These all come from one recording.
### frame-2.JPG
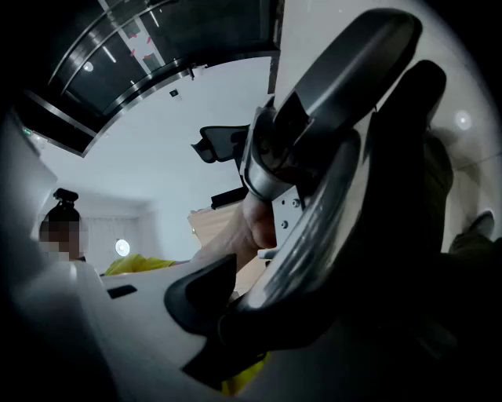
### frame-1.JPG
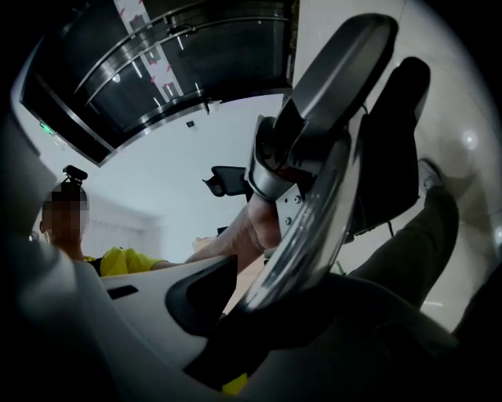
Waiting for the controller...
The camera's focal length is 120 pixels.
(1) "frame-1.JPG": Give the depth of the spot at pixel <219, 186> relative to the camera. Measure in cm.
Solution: Maybe 118.8 centimeters.
